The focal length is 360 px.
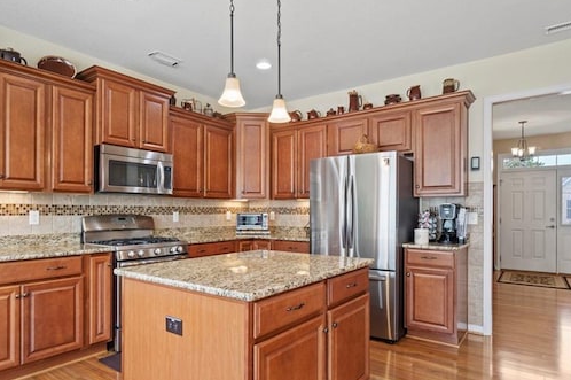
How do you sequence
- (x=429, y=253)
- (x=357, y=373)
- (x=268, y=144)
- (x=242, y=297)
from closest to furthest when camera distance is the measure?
(x=242, y=297) < (x=357, y=373) < (x=429, y=253) < (x=268, y=144)

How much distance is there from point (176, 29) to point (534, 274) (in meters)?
7.28

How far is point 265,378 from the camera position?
1448mm

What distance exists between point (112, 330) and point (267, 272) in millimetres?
2001

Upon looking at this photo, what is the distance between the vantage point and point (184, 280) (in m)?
1.55

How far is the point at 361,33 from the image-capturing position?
325 centimetres

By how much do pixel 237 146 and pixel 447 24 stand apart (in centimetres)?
268

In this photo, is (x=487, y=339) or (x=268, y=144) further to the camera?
(x=268, y=144)

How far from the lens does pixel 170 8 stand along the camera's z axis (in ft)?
9.16

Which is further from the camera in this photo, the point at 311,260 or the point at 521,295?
the point at 521,295

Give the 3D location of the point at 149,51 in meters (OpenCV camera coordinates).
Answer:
(-1.31, -1.33, 3.52)

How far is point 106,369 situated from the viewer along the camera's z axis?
106 inches

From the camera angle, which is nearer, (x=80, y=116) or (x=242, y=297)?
(x=242, y=297)

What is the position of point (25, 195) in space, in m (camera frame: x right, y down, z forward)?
(-2.22, 0.05, 3.02)

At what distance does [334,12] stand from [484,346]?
3.16 meters

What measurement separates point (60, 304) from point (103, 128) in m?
1.56

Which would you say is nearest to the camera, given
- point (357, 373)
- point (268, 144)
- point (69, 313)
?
point (357, 373)

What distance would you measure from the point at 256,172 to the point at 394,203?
1.97m

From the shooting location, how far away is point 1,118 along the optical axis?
8.77 feet

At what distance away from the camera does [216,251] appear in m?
4.19

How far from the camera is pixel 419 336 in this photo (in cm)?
349

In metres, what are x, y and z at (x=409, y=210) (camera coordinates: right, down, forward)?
(1.26, 0.22, 3.73)

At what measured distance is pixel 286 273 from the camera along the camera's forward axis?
1.81 metres
